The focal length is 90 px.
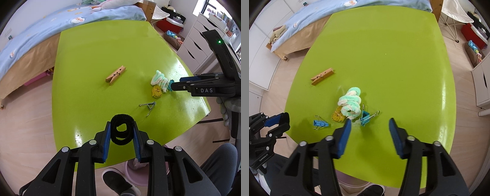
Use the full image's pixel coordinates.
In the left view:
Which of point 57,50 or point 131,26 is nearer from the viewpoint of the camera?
point 57,50

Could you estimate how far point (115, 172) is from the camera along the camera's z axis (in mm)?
414

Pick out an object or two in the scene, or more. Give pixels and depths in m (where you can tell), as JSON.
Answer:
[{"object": "blue cover", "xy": [45, 27]}, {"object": "pink trash bin", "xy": [135, 173], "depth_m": 0.371}, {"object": "black shoe", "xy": [119, 182]}, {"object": "green table", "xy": [93, 60], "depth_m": 0.227}, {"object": "black fuzzy coil", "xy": [122, 131]}]

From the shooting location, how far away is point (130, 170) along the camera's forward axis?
1.234 ft

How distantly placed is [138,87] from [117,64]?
8.3 centimetres

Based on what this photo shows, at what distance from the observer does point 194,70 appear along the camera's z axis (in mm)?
758

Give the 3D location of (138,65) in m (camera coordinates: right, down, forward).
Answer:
(0.045, -0.099, 0.233)

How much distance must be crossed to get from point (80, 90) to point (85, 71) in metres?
0.055

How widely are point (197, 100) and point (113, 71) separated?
26.3 cm

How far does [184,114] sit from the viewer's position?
191 millimetres

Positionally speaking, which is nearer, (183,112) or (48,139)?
(183,112)

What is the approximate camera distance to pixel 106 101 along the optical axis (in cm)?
18.6

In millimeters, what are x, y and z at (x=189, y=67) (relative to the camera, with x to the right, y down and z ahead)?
(789, -405, 807)

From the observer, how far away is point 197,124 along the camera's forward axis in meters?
0.593

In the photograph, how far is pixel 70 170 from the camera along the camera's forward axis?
0.051 meters

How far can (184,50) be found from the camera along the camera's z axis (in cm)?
76.2

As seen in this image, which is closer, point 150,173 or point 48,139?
point 150,173

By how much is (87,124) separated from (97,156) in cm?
11.1
